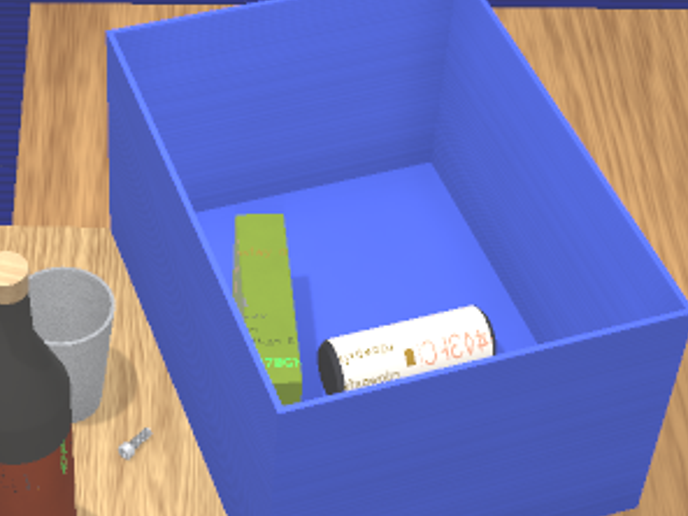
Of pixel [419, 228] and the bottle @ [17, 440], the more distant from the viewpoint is pixel [419, 228].
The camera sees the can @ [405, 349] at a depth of 1.52 metres.
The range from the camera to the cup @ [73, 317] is 1.51 metres.
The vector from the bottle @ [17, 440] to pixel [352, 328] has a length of 0.40 metres.
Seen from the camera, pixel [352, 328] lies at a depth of 1.60 metres.
